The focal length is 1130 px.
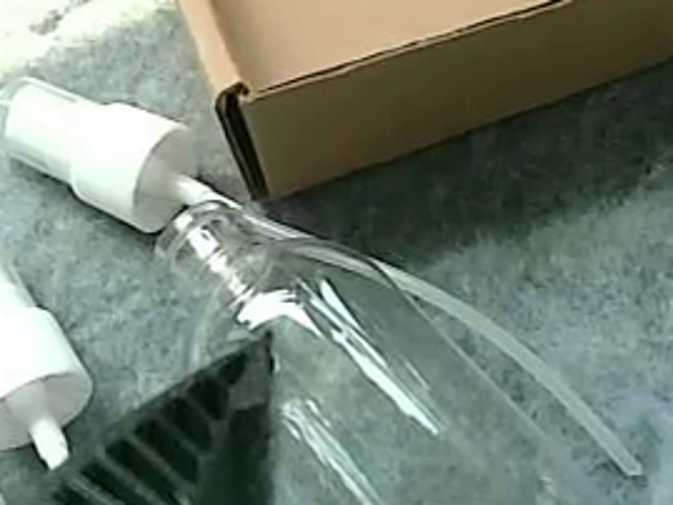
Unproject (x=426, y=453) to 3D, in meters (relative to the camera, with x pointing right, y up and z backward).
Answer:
(0.016, -0.037, -0.209)

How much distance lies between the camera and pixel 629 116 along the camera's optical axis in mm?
233

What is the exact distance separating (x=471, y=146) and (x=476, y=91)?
18 millimetres

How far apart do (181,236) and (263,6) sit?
66 mm

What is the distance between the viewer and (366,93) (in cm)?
20.5

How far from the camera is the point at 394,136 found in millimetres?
223

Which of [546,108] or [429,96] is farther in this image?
[546,108]

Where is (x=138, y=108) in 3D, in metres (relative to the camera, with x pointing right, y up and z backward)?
(-0.040, 0.029, -0.229)

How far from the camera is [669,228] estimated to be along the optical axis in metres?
0.22

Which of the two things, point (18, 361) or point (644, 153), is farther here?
point (644, 153)

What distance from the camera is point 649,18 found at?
21.5 cm

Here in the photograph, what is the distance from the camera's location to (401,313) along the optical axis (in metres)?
0.22

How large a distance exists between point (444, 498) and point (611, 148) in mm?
79

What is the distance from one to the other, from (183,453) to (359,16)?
153 millimetres

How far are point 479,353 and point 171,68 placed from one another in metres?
0.10

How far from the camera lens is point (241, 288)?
216mm

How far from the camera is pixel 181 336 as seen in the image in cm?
22.4

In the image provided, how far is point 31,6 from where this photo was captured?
0.861 feet

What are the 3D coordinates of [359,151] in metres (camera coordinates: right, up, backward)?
(0.005, 0.020, -0.225)

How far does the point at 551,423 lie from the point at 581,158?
0.06m
